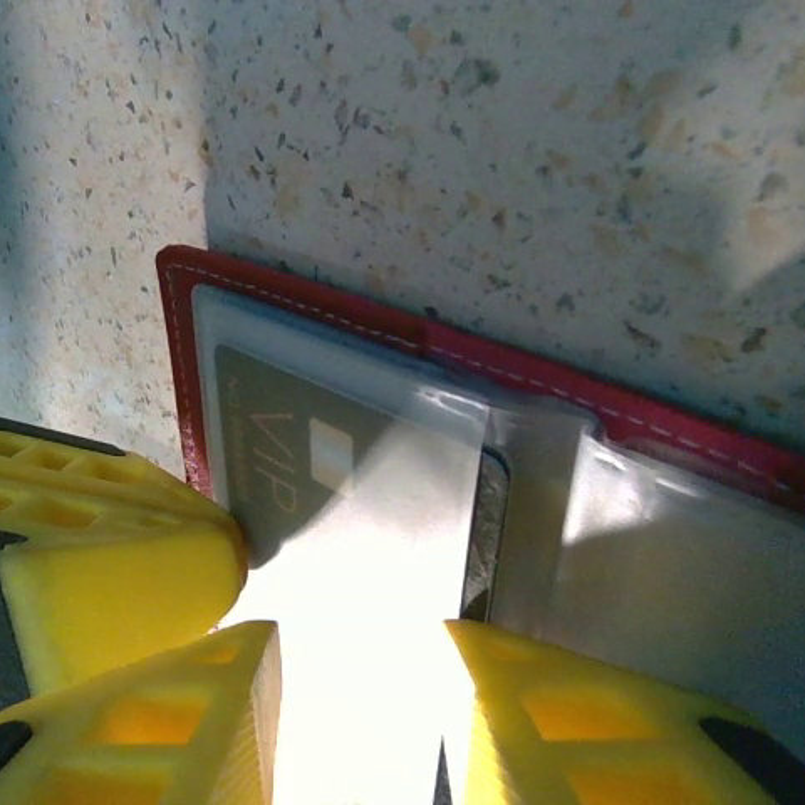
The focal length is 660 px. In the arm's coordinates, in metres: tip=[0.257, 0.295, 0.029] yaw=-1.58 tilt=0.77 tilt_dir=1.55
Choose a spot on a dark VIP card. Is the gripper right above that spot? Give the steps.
Dark VIP card: pixel (297, 436)
Spot straight below the gripper: (408, 613)
Error right in the image ≈ -0.022 m
Error up in the image ≈ 0.023 m
Image right, in the arm's axes = (cos(yaw), sin(yaw)) = (cos(-1.58), sin(-1.58)) = (-0.009, -1.000)
Image up, in the arm's axes = (-sin(yaw), cos(yaw)) = (1.000, -0.009)
Move = error right * image right + error up * image up = -0.022 * (-0.009, -1.000) + 0.023 * (1.000, -0.009) = (0.023, 0.022) m
Target = tip + move = (0.257, 0.295) + (0.023, 0.022) = (0.280, 0.317) m
Length of the move = sqrt(0.023^2 + 0.022^2) = 0.032 m
Lined up (within 0.02 m)? 0.032 >= 0.02, so no
